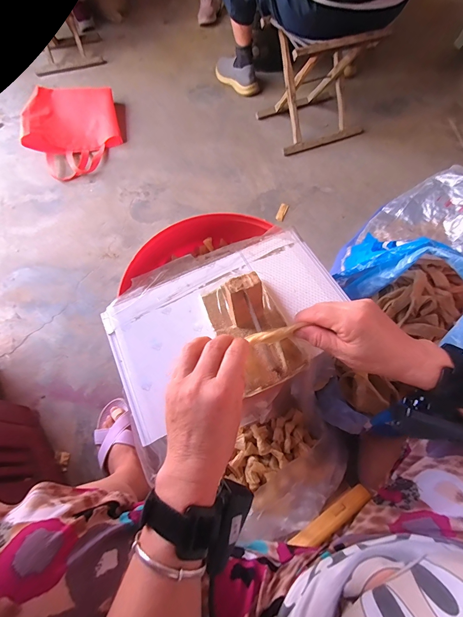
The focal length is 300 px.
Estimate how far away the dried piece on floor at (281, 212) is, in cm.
94.4
